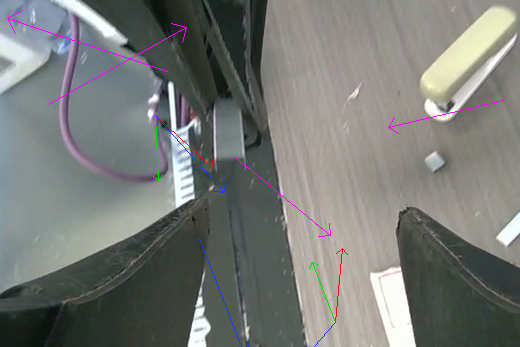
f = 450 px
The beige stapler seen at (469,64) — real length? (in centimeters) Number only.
11.0

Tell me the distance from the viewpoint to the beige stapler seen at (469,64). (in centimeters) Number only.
36.3

